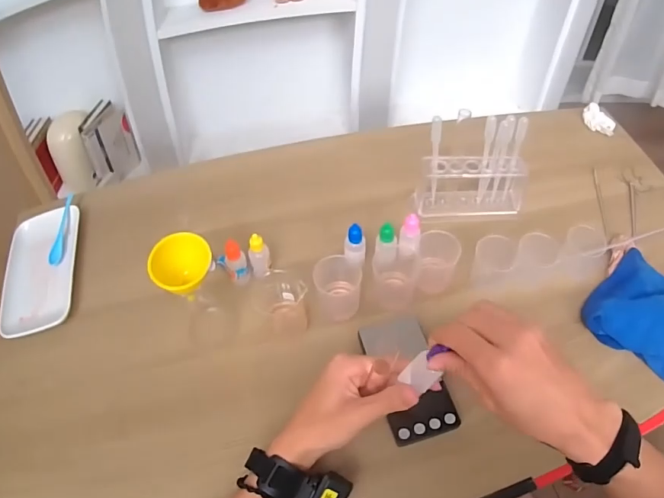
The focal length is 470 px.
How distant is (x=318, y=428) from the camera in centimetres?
38.9

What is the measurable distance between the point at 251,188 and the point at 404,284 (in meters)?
0.281

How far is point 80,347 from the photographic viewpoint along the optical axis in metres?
0.520

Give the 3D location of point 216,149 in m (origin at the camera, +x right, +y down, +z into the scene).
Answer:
(-0.476, -0.383, 1.811)

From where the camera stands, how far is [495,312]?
339 mm

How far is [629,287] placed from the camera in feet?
1.720

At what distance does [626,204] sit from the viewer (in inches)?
25.29

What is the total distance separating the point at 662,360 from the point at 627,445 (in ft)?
0.791

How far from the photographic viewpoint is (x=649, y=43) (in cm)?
157.1

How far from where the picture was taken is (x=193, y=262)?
0.442 metres

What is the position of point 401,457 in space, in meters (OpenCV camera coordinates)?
(0.060, 0.209, 0.436)

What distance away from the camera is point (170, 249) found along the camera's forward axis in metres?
0.437

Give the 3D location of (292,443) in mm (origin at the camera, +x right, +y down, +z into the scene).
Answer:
(-42, 168, 390)

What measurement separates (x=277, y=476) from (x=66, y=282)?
1.322ft

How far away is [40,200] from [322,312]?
855 mm

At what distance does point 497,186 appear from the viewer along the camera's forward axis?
622mm
